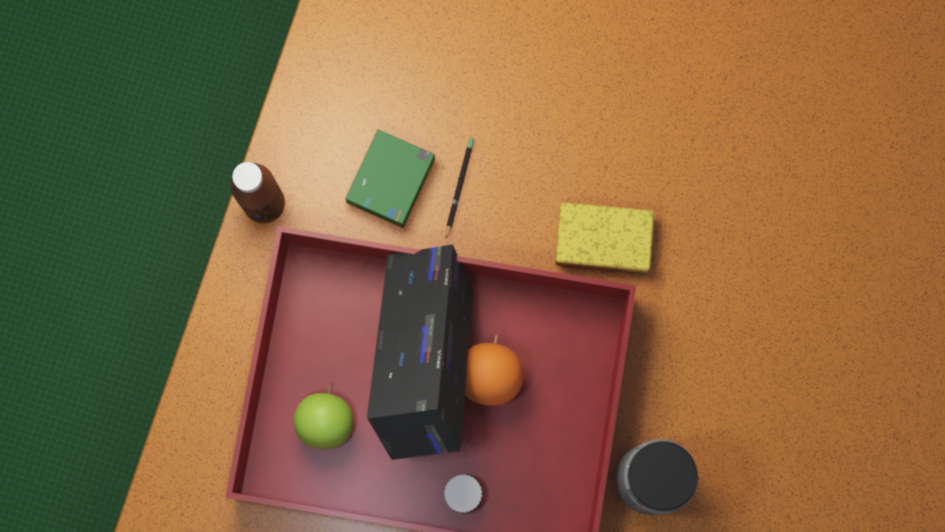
- I'd like the distance from the camera to the sponge @ (605, 238). Tell me briefly.
- Estimated at 6.0 feet.
- the depth at the spot at (349, 423)? Tell me briefly.
- Roughly 5.8 feet from the viewpoint.
- Measure how far the jar @ (656, 477) and the box @ (390, 178) are from each other. Tell me briefly.
- Around 1.5 feet, point to point.
- Find the depth of the bottle @ (257, 193). Tell me briefly.
- 5.7 feet.
